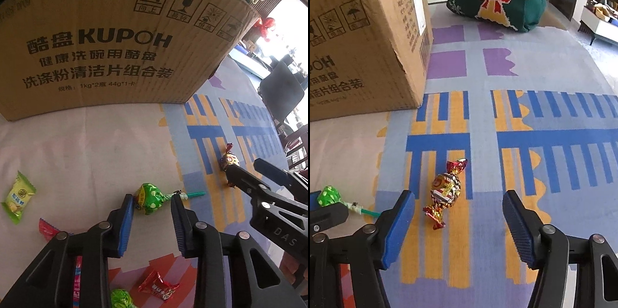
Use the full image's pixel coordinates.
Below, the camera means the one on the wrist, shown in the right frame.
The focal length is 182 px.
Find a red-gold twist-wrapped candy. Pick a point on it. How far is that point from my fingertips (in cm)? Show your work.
Where the fingertips would meet: at (460, 194), depth ≈ 12.9 cm
Red-gold twist-wrapped candy: at (445, 188), depth ≈ 13.2 cm
Ahead = object depth − fingertip depth = 13.2 − 12.9 = 0.3 cm
Right of the fingertips ≈ -1.1 cm
Down from the fingertips ≈ -0.4 cm
Distance = √(ahead² + right² + down²) = √(0.3² + (-1.1)² + (-0.4)²) = 1.2 cm
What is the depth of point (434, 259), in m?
0.123
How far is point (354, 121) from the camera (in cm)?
19.2
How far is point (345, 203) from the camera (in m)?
0.140
